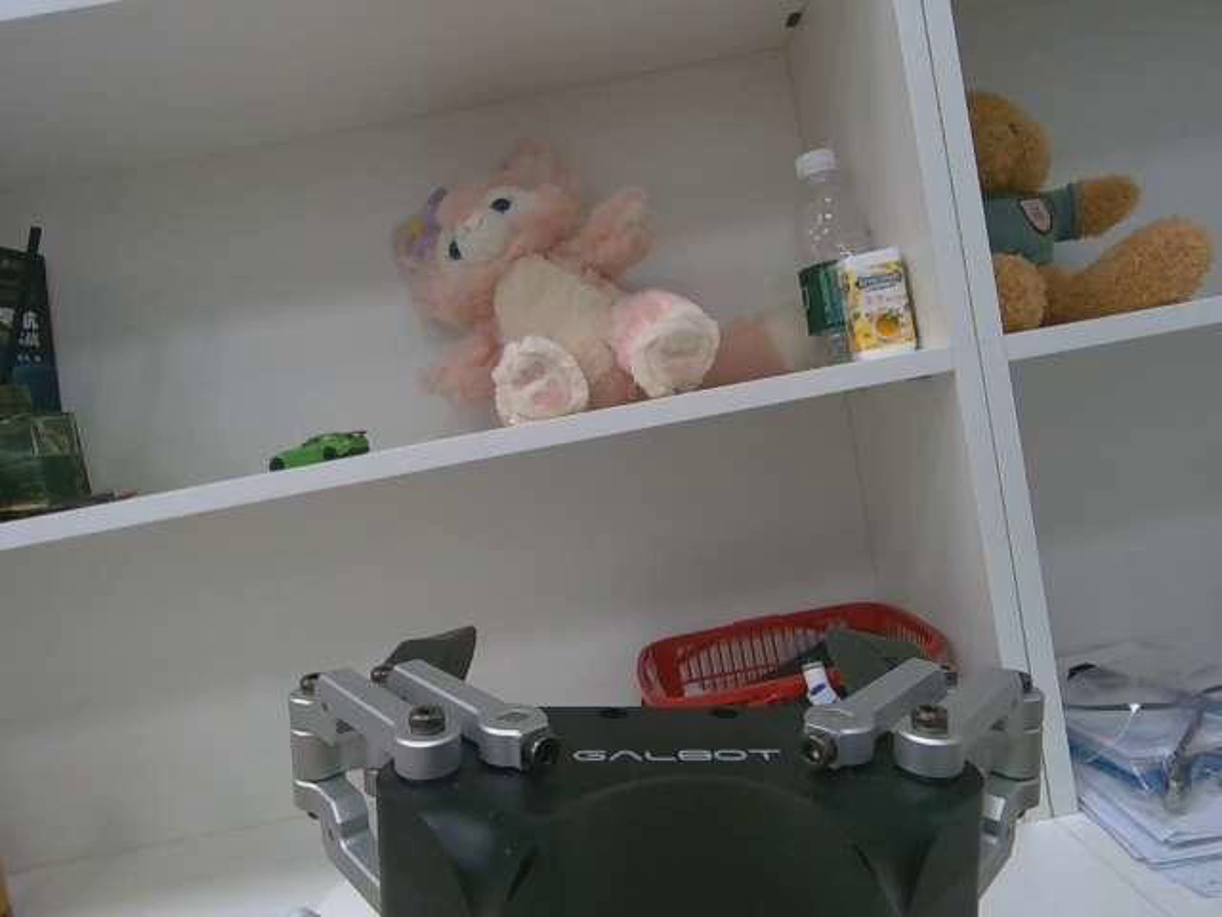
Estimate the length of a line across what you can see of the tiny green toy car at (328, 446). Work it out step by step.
True size ≈ 7.7 cm
Opposite edges: (271, 458), (365, 439)
Size in pixels = √((365 − 271)² + (458 − 439)²) = 96 px
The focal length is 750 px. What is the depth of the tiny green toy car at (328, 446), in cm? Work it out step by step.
Depth = focal length × true size ÷ size in pixels = 750 × 7.7 ÷ 96 = 60.2 cm
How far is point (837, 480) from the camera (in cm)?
75.6
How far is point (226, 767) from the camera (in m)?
0.76
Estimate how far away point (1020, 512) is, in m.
0.52
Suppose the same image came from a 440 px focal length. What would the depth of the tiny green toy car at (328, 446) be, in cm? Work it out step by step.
Depth = focal length × true size ÷ size in pixels = 440 × 7.7 ÷ 96 = 35.3 cm
